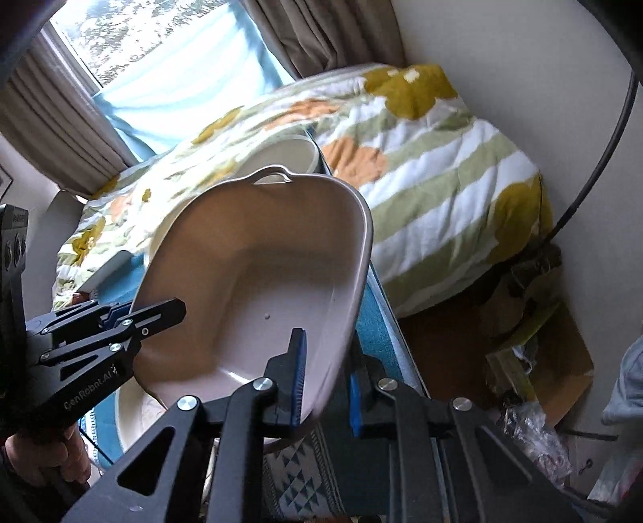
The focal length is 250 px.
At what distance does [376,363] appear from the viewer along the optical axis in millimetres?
89

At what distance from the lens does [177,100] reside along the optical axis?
92.3 cm

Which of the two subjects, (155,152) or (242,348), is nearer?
(242,348)

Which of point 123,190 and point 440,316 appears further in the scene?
point 123,190

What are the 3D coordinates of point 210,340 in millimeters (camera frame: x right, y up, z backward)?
(-86, -52, -173)

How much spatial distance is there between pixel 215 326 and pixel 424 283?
39.3 centimetres

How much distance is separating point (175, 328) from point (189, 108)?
4.634 ft

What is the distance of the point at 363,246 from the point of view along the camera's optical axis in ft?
0.35

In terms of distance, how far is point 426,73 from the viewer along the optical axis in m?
0.45

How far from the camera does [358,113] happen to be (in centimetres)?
57.7

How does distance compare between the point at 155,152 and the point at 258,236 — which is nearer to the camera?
the point at 258,236

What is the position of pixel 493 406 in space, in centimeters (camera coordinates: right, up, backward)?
(56.6, -43.7, -57.7)

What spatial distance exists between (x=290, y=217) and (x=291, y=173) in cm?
3.2

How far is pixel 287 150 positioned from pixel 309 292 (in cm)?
17.9

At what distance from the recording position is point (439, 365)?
0.69 meters

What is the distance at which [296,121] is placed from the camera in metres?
0.66

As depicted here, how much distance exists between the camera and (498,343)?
2.041 feet

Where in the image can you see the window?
(132, 48)
